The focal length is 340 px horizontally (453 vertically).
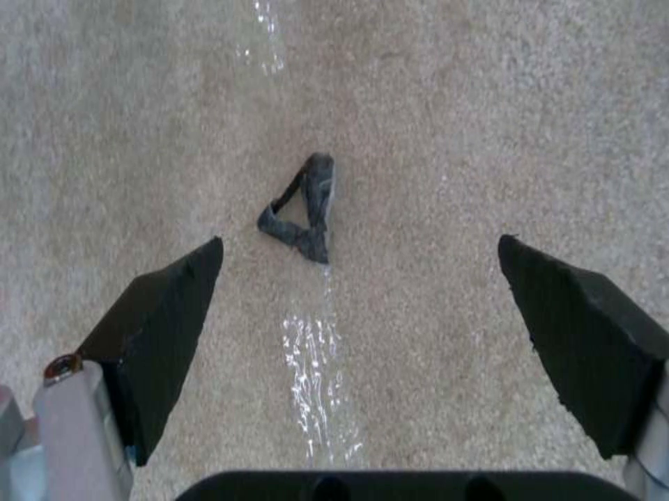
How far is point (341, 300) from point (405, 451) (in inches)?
3.40

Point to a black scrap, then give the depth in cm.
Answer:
[303, 212], 24.9 cm

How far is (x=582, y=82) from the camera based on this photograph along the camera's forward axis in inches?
8.54

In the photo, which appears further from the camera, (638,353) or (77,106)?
(77,106)

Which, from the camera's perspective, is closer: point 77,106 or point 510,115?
point 510,115

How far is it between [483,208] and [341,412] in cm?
14.2

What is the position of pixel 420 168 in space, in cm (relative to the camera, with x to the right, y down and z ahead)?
(5.9, -4.3, 23.5)

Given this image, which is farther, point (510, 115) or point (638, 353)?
point (510, 115)

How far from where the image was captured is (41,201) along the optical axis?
0.31 metres

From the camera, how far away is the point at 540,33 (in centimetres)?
22.5

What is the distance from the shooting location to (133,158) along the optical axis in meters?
0.29

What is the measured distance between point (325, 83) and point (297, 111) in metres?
0.03

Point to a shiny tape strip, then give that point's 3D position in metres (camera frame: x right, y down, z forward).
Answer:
(317, 376), at (-0.013, 0.067, 0.241)

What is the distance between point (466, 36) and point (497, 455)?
0.21 m

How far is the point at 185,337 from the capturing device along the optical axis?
0.318ft

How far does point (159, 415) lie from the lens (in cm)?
8.4

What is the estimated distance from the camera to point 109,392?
7.3 cm

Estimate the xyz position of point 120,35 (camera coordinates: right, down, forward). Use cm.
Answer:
(-19.1, -14.5, 30.0)

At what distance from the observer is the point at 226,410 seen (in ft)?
0.83
